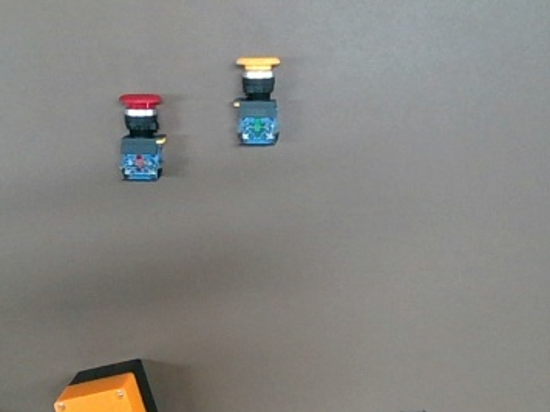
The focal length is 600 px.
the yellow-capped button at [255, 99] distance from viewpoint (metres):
0.53
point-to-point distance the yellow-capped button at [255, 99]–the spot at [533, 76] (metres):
0.25
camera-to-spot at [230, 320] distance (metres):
0.60
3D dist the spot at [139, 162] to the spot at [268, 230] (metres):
0.14
